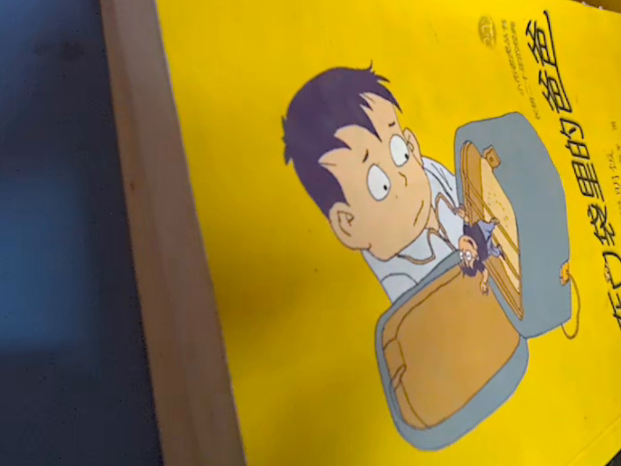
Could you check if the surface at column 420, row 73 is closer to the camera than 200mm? Yes
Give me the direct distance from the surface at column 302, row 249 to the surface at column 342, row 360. 21mm
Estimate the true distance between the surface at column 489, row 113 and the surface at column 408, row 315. 68mm
